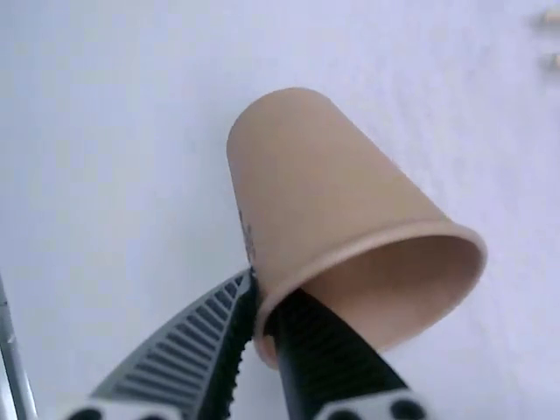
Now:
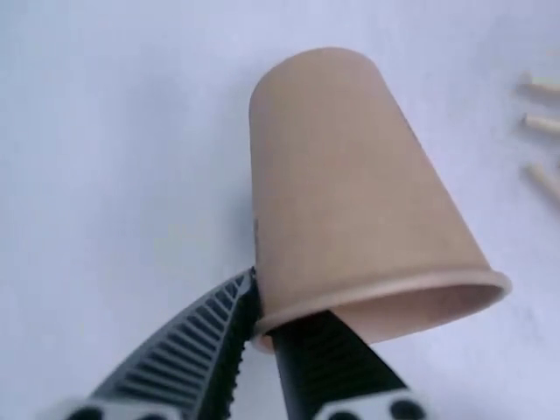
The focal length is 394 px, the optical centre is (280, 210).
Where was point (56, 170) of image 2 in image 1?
[95, 234]
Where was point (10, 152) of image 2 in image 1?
[56, 225]
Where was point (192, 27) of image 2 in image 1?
[184, 68]
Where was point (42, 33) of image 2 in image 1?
[61, 110]
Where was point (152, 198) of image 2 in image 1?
[181, 243]
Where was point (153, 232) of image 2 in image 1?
[188, 278]
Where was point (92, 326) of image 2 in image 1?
hidden
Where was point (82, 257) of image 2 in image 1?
[132, 314]
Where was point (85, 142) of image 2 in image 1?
[114, 202]
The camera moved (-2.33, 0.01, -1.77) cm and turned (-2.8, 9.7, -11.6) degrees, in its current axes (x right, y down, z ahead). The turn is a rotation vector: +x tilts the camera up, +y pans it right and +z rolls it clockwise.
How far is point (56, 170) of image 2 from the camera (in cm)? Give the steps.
Match in image 1: (95, 234)
Lens distortion: small
Corrected for the turn = (95, 234) rotated by (2.8, -9.7, 11.6) degrees = (7, 167)
Disparity in x = 7 - 56 = -49 px
Pixels from centre = 7 - 280 = -273 px
Depth = (focal length · move right - pixels from centre · move ahead) / disparity = (394 · (-2.33) - (-273) · (-1.77)) / (-49) = (-918.02 - 483.21) / (-49) = -1401.23 / (-49) = 28.6 cm
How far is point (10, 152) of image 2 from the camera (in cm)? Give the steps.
Match in image 1: (56, 225)
Lens distortion: small
Corrected for the turn = (56, 225) rotated by (2.8, -9.7, 11.6) degrees = (-39, 148)
Disparity in x = -39 - 10 = -49 px
Pixels from centre = -39 - 280 = -319 px
Depth = (focal length · move right - pixels from centre · move ahead) / disparity = (394 · (-2.33) - (-319) · (-1.77)) / (-49) = (-918.02 - 564.63) / (-49) = -1482.65 / (-49) = 30.3 cm
